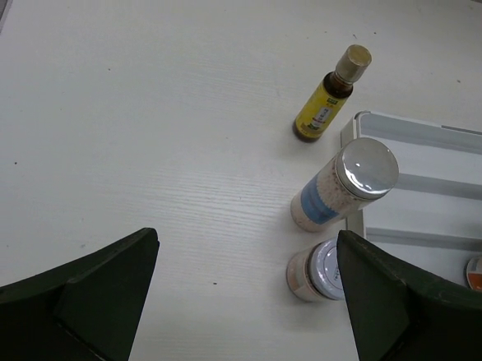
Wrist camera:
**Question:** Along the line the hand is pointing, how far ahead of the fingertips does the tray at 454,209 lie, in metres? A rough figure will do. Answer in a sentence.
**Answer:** Along the tool axis, the tray at 454,209 sits beyond the tool tip by 0.21 m.

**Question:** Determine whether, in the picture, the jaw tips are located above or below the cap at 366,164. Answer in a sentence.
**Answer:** The jaw tips appear below the cap at 366,164 in the picture.

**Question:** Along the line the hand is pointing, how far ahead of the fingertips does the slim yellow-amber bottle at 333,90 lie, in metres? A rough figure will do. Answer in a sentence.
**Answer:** Along the tool axis, the slim yellow-amber bottle at 333,90 sits beyond the tool tip by 0.24 m.

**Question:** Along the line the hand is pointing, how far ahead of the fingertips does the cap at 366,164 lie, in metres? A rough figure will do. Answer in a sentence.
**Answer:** Along the tool axis, the cap at 366,164 sits beyond the tool tip by 0.13 m.

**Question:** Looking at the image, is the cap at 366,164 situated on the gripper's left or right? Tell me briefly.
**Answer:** The cap at 366,164 lies to the gripper's right.

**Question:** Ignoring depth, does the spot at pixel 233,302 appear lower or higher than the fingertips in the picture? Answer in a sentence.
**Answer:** The spot at pixel 233,302 is lower in the picture.

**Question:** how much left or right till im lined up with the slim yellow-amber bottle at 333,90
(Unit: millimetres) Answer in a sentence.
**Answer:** Relative to the jaws, the side-to-side position of the slim yellow-amber bottle at 333,90 is 89 mm to the right.

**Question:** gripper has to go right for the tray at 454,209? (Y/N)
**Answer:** Y.

